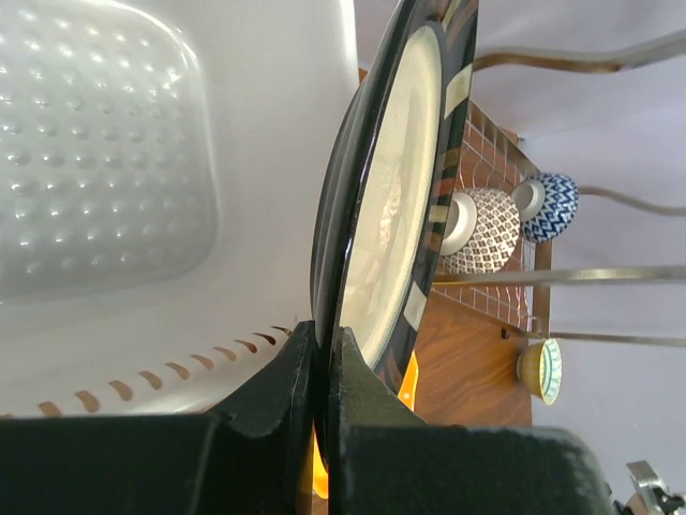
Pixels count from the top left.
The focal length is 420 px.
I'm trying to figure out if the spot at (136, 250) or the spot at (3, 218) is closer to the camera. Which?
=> The spot at (3, 218).
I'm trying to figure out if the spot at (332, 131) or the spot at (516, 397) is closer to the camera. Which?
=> The spot at (332, 131).
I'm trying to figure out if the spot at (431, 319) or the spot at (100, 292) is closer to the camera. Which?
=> The spot at (100, 292).
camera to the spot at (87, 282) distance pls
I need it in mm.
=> Approx. 274 millimeters.
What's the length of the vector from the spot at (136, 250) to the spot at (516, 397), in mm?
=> Approx. 732 millimeters.
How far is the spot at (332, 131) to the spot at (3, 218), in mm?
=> Approx. 204 millimeters.
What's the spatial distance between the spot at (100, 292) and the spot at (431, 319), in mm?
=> Approx. 419 millimeters.
